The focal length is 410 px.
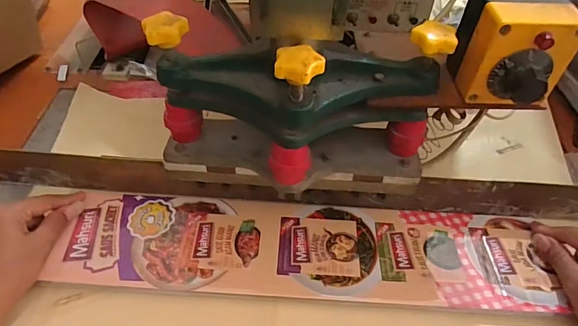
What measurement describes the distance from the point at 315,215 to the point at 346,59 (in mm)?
199

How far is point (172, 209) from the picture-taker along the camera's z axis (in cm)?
48.5

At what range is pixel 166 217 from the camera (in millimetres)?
476

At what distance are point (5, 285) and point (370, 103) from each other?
379mm

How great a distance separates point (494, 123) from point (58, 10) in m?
0.835

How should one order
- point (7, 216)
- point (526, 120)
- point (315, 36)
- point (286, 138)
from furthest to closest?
1. point (526, 120)
2. point (7, 216)
3. point (286, 138)
4. point (315, 36)

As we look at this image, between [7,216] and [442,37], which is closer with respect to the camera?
[442,37]

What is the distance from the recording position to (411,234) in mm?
469

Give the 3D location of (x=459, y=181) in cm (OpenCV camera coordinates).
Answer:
(19.2, 2.1, 46.6)

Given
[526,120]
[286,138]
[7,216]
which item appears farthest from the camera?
[526,120]

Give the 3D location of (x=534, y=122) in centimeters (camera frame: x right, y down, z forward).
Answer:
(33.4, -5.5, 56.5)

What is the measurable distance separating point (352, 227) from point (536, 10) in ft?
0.888

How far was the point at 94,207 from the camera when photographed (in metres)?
0.484

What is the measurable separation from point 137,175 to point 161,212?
0.056 metres

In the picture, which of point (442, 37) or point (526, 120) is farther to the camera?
point (526, 120)

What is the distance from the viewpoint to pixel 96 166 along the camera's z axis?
1.594ft

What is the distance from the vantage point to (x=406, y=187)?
42.2cm

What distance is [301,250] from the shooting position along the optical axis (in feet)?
1.468

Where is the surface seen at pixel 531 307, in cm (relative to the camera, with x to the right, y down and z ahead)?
(23.8, 14.2, 40.3)

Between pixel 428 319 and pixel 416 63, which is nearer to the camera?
pixel 416 63

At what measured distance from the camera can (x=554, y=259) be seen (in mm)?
431

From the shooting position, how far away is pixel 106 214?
47.8cm

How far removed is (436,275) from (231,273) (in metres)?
0.216
